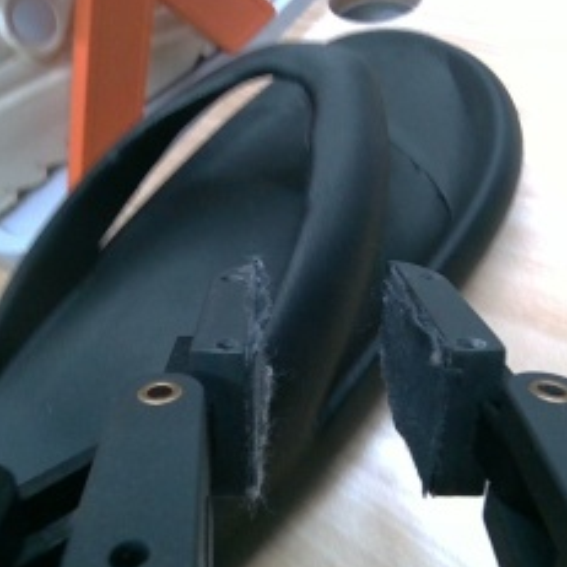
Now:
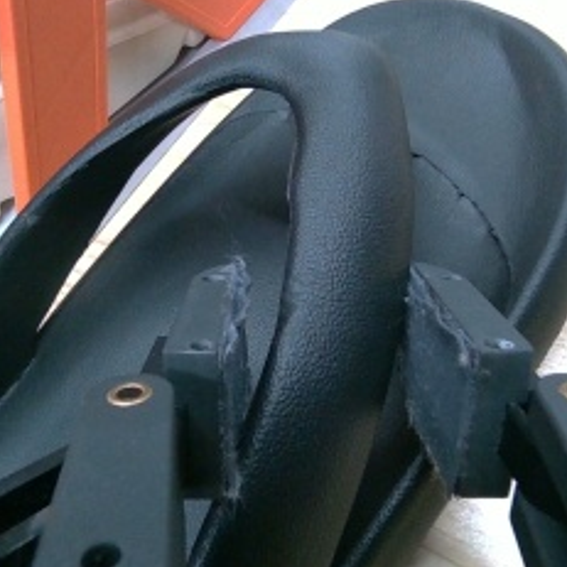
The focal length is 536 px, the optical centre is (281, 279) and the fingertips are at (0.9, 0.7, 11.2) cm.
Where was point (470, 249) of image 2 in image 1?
[423, 204]
